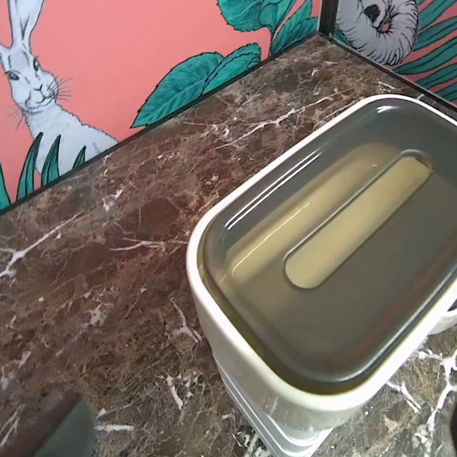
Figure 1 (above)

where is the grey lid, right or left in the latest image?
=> right
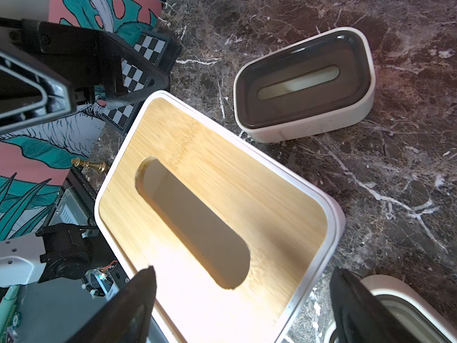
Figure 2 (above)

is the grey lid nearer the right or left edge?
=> right
